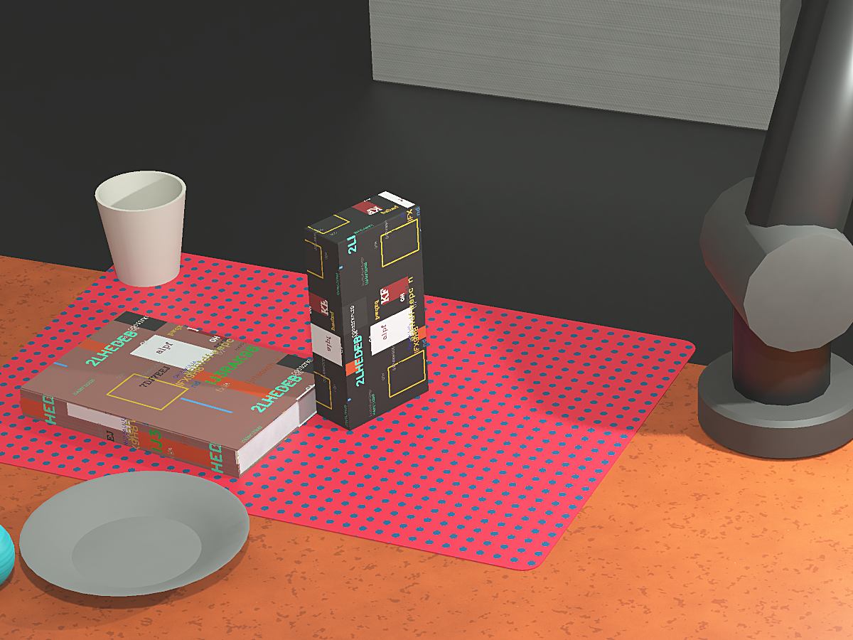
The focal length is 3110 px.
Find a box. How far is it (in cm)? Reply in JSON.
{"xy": [367, 309], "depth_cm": 245.5}
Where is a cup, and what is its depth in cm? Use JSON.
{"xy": [143, 225], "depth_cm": 267.9}
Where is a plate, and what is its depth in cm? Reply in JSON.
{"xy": [134, 533], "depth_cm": 236.4}
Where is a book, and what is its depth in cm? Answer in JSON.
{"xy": [176, 393], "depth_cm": 250.1}
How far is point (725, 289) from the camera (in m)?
2.41
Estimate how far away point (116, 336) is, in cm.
258.8
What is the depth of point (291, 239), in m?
4.51
